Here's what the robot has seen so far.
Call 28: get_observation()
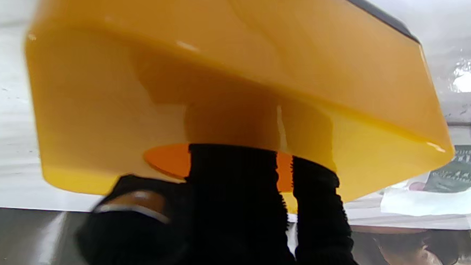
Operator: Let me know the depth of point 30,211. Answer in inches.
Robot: 17.1 in
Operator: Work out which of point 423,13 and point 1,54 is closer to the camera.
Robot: Point 423,13
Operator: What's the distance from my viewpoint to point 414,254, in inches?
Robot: 26.0 in
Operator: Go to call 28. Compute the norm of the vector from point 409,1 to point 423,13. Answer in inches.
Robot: 0.5 in
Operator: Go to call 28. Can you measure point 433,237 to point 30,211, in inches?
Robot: 34.2 in
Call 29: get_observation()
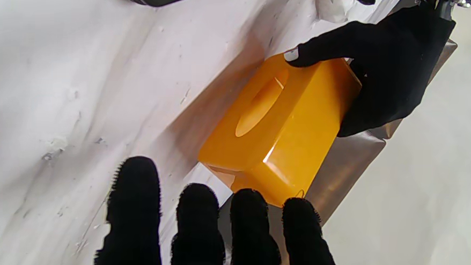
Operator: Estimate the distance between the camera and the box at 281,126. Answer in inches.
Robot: 9.8 in
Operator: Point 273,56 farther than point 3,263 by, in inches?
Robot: 5.1 in
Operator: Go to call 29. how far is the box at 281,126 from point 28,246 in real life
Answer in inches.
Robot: 8.4 in
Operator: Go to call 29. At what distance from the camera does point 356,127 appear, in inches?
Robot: 11.0 in
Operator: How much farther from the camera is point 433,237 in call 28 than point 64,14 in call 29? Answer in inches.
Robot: 21.6 in
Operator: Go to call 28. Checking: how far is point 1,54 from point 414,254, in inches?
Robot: 32.3 in
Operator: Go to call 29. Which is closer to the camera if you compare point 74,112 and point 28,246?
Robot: Point 74,112
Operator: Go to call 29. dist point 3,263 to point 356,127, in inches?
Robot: 12.1 in
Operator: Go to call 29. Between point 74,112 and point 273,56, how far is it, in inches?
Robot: 8.7 in
